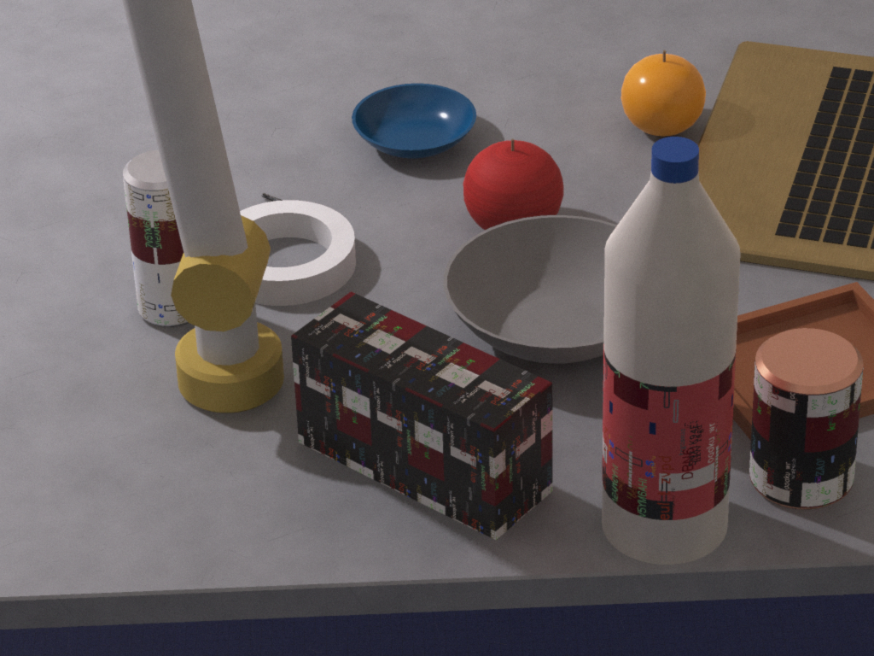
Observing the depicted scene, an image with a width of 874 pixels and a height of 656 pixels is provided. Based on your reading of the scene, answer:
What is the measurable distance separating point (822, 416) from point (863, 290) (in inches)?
10.28

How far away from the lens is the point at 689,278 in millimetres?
1766

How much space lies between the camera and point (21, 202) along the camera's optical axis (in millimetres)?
2287

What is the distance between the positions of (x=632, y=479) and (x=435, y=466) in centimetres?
14.6

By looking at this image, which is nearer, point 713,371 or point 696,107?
point 713,371

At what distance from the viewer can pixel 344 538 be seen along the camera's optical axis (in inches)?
76.23

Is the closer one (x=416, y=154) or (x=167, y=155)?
(x=167, y=155)

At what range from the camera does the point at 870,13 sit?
249.5 centimetres

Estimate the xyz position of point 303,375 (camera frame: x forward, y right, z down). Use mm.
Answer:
(1978, -95, 34)

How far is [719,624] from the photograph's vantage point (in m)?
3.012

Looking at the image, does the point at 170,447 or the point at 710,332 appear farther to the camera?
the point at 170,447

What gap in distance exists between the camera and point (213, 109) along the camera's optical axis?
6.346ft

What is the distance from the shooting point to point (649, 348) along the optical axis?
179.8 centimetres

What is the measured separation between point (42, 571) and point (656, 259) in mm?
489

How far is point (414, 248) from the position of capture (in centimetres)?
221.8

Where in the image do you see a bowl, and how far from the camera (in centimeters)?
(414, 120), 236.4 centimeters

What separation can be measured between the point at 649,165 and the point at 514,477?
472mm

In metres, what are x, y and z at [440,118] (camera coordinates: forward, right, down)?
(2.361, 0.003, -0.179)
